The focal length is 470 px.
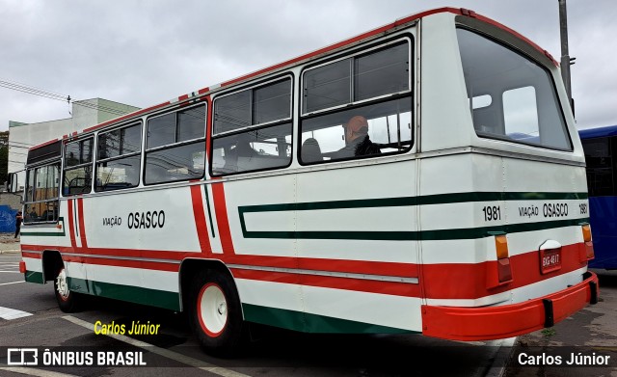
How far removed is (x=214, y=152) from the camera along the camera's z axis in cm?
537

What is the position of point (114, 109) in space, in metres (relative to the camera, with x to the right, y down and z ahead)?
(-17.23, -7.01, 41.97)

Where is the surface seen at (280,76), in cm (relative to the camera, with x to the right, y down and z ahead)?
(-29, -112, 474)

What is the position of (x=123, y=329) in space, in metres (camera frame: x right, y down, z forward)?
(-2.64, 2.02, 6.78)

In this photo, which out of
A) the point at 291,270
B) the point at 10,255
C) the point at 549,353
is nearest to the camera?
the point at 291,270

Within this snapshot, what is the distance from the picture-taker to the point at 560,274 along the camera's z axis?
171 inches

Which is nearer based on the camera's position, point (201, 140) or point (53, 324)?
point (201, 140)

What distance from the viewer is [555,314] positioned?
385 cm

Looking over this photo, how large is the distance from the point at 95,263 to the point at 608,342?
7.07 meters

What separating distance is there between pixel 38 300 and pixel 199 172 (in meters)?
5.98

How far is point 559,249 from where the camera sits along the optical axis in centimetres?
435

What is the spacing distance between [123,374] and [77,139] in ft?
15.1

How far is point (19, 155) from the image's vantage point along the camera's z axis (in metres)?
53.2

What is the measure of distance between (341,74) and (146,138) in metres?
3.33

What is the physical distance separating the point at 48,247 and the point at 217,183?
4.90 metres

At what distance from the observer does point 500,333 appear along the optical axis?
11.0 ft

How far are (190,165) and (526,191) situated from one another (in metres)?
3.70

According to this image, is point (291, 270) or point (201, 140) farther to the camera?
point (201, 140)

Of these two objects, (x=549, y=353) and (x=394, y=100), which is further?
(x=549, y=353)

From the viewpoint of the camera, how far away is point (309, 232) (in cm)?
431

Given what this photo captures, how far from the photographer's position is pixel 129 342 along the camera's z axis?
608 centimetres

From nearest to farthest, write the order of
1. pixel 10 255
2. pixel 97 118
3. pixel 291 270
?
pixel 291 270 → pixel 10 255 → pixel 97 118

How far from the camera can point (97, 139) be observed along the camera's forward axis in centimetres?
751
